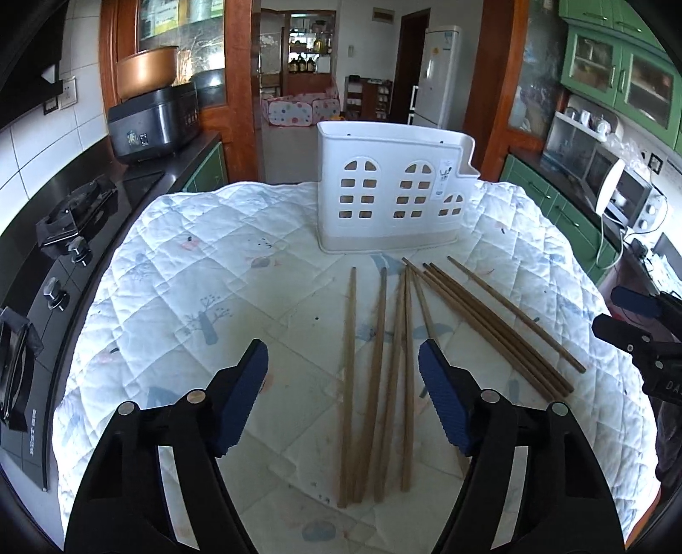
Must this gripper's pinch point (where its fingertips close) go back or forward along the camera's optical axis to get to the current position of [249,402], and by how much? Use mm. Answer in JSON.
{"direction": "back", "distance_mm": 45}

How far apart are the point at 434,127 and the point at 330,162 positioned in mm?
1912

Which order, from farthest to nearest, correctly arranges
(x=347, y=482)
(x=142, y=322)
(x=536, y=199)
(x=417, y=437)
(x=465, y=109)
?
1. (x=465, y=109)
2. (x=536, y=199)
3. (x=142, y=322)
4. (x=417, y=437)
5. (x=347, y=482)

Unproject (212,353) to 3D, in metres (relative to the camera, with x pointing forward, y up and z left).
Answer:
(0.212, -0.071, 0.120)

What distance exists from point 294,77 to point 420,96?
9.853 feet

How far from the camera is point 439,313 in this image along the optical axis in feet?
0.852

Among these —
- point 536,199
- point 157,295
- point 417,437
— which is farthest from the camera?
point 536,199

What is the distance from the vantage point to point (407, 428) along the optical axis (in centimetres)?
17.7

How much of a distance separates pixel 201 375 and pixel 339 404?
123mm

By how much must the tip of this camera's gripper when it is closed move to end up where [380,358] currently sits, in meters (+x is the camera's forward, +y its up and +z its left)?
(0.091, -0.038, -0.032)

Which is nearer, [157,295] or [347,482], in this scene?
[347,482]

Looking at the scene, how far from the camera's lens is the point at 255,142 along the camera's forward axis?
0.911m

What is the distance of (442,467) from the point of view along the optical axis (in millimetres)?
153

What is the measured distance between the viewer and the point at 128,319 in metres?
0.219

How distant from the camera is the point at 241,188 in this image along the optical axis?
405 mm

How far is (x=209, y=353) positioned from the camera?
8.35 inches

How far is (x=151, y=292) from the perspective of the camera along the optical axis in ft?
0.820

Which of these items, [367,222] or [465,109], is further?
[465,109]

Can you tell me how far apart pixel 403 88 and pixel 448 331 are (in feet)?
14.090

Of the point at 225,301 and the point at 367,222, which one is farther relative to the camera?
the point at 367,222

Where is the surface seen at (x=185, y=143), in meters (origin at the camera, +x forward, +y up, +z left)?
(0.666, 0.430, 0.516)

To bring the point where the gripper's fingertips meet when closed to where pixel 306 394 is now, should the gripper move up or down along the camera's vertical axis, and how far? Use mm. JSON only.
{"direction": "down", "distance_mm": 62}

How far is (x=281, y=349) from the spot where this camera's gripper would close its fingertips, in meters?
0.113

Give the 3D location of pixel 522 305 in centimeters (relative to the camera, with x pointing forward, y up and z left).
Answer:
(27.3, -3.7, -22.4)

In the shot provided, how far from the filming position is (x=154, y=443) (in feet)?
0.178

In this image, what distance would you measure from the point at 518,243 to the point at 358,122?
0.316 meters

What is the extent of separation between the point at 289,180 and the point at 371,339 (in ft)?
7.043
